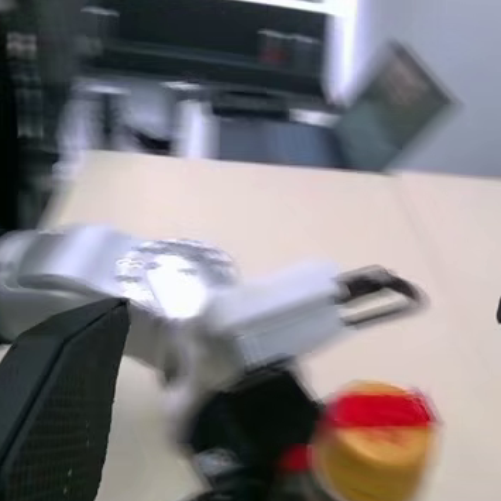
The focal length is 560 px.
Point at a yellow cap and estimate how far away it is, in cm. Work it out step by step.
Pixel: (371, 445)
Edge pixels: (321, 426), (424, 463)
Size in the image = sqrt((424 - 321)**2 + (463 - 426)**2) = 109 px
Actual size ~ 2.9 cm
Distance from the camera = focal length * actual size / size in the image = 560 * 2.9 / 109 = 14.9 cm
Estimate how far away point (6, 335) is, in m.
0.273
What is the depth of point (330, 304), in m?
0.178
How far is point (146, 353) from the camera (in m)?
0.259
